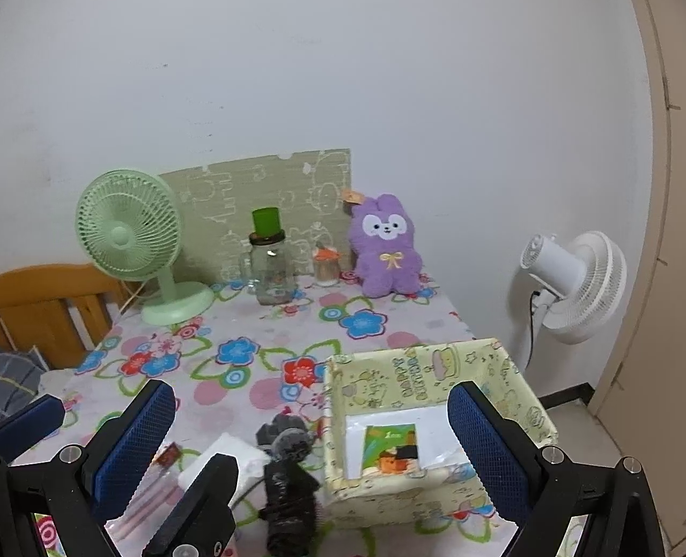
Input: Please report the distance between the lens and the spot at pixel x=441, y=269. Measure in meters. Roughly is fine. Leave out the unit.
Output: 0.82
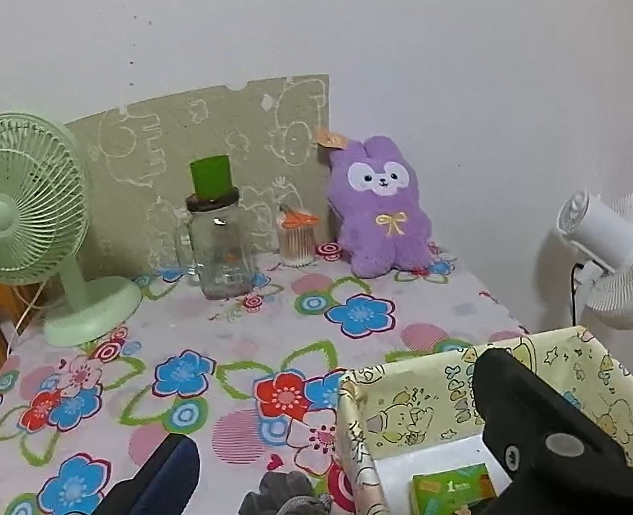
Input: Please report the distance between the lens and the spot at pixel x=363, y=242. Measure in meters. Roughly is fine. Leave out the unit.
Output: 0.56
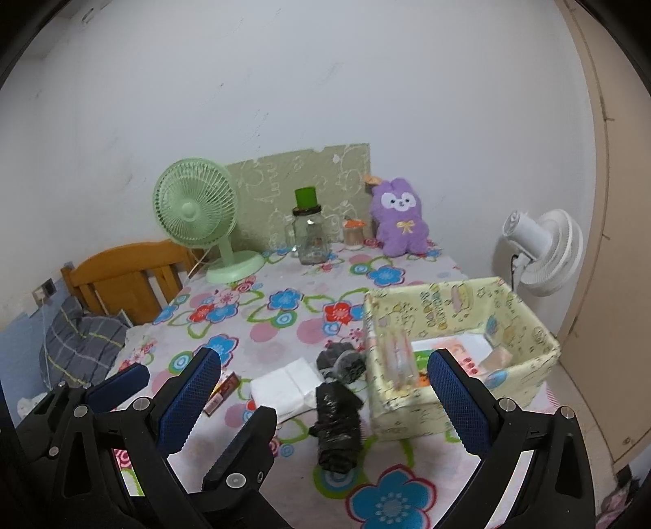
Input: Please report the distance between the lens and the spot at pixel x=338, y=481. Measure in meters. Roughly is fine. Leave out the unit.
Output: 0.19
